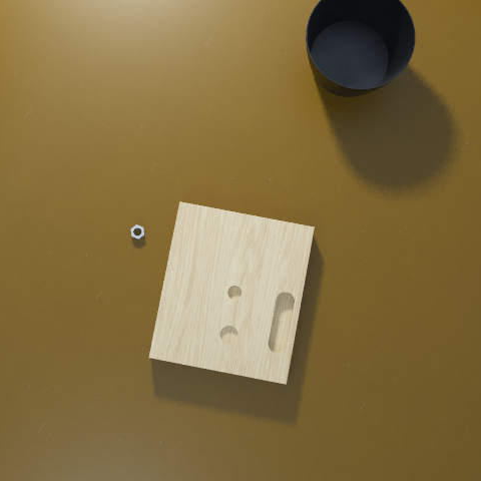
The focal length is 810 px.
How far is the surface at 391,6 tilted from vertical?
~8 deg
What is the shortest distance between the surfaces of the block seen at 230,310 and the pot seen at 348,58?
~168 mm
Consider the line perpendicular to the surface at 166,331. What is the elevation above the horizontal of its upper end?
~90 deg
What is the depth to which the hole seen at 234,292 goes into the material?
~8 mm
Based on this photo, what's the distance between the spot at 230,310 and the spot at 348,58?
~357 mm
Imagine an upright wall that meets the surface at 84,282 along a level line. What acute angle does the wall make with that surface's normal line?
~0 deg
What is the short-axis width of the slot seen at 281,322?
~23 mm
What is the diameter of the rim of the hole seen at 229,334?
~22 mm
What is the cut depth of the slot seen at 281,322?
~14 mm
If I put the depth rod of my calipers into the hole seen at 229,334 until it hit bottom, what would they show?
~5 mm
